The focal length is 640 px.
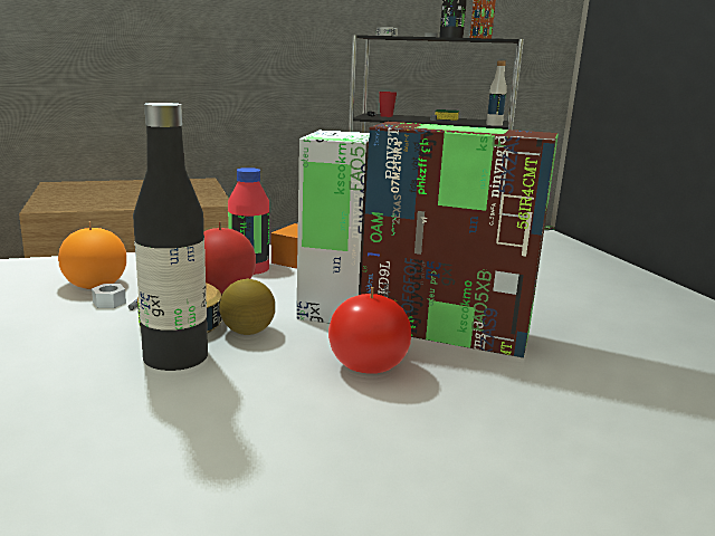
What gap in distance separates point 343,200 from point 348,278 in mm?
83

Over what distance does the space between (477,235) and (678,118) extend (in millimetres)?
430

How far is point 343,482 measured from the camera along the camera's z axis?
16.94 inches

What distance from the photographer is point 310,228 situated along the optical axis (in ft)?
2.139

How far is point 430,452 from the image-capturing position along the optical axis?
46.9 centimetres

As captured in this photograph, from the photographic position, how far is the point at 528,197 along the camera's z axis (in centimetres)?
58.0

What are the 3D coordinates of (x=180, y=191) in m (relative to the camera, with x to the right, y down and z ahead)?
(-0.149, -0.064, 0.527)

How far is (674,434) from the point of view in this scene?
0.511m

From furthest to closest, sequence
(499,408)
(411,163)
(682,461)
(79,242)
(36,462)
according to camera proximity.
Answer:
(79,242) → (411,163) → (499,408) → (682,461) → (36,462)

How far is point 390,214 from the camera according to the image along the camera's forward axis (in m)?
0.627

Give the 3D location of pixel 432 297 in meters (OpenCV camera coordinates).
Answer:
(0.075, 0.029, 0.638)

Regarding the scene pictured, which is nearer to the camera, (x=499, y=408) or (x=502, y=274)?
(x=499, y=408)

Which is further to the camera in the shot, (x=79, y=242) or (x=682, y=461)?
(x=79, y=242)

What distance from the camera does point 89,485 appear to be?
41.1 centimetres

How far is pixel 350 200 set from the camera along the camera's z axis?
635 mm

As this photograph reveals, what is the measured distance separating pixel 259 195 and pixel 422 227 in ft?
0.857

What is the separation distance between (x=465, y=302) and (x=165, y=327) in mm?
285
